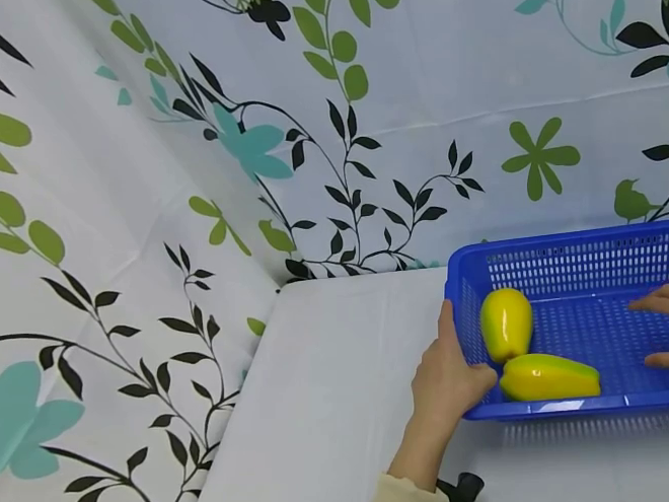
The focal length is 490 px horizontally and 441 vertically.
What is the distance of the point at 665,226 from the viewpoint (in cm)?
53.6

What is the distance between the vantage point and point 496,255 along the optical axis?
62.2cm

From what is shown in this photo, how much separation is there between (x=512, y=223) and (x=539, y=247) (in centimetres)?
10.5

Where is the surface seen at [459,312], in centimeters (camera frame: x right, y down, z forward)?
(14.5, 8.1, 55.9)

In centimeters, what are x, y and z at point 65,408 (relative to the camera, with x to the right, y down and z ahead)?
(-23.2, 15.7, 50.5)

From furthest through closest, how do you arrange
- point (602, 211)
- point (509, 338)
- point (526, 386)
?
point (602, 211)
point (509, 338)
point (526, 386)

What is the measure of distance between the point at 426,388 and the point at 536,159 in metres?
0.36

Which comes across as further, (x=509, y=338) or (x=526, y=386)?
(x=509, y=338)

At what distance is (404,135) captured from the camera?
0.62 metres

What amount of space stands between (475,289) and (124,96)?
0.48 meters

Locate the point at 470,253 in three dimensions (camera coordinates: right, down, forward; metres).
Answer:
(0.175, 0.004, 0.621)

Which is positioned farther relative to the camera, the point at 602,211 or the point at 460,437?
the point at 602,211

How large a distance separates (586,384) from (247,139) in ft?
1.71

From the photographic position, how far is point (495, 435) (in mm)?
525

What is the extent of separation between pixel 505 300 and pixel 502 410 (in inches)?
6.85

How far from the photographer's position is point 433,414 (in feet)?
1.41

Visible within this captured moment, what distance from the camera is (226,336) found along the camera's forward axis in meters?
0.73

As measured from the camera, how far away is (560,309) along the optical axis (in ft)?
2.01

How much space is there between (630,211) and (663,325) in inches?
7.52

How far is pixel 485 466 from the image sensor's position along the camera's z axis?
507mm

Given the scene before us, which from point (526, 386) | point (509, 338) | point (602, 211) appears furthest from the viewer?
point (602, 211)

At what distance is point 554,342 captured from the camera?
58.4 cm
